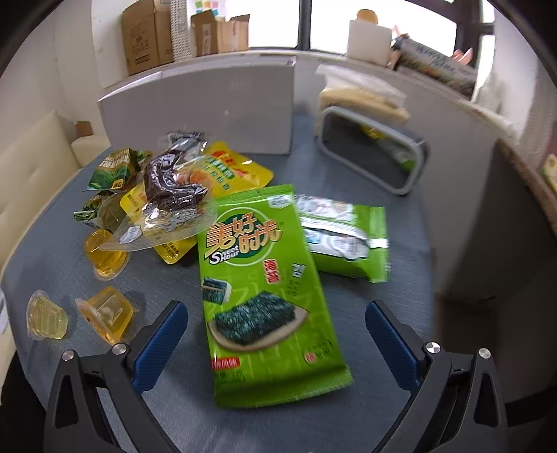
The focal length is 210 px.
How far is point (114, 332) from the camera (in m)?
0.10
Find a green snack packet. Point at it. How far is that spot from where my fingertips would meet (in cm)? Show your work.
Where the fingertips would meet: pixel (276, 299), depth ≈ 12.9 cm
Green snack packet: pixel (273, 343), depth ≈ 10.5 cm
Ahead = object depth − fingertip depth = 10.5 − 12.9 = -2.4 cm
Right of the fingertips ≈ -0.2 cm
Down from the fingertips ≈ 1.9 cm
Straight-line distance = √(ahead² + right² + down²) = √((-2.4)² + (-0.2)² + 1.9²) = 3.1 cm
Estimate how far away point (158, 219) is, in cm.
13.5
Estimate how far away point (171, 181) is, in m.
0.16
